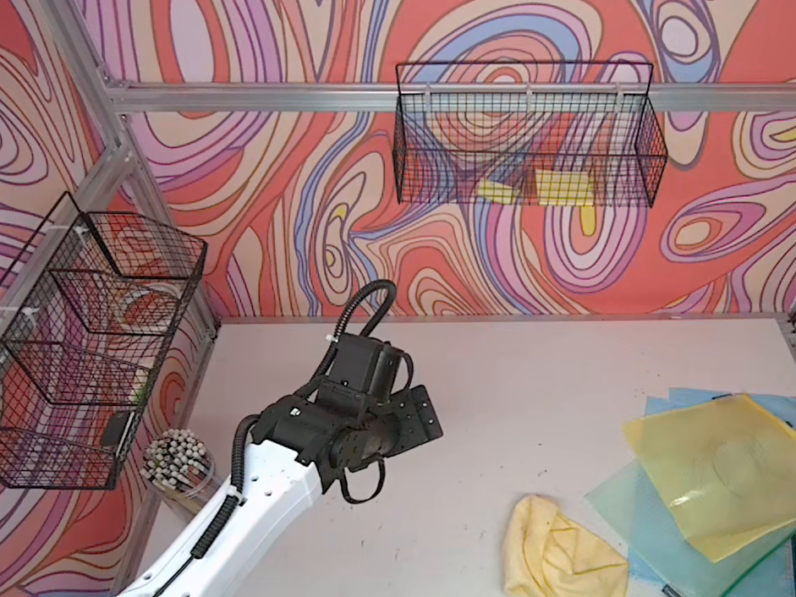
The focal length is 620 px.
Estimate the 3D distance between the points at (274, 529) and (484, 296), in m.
0.81
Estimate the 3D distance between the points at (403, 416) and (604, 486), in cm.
43.0
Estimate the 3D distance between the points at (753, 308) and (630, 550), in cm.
62.9
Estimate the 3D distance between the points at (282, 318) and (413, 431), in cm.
66.7
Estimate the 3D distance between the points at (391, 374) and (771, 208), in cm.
81.3
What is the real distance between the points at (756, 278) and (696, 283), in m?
0.12
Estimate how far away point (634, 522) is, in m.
0.95
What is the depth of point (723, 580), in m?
0.88
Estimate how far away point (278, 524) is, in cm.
50.2
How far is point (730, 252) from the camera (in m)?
1.16
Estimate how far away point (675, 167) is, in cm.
103.3
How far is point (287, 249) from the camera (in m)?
1.14
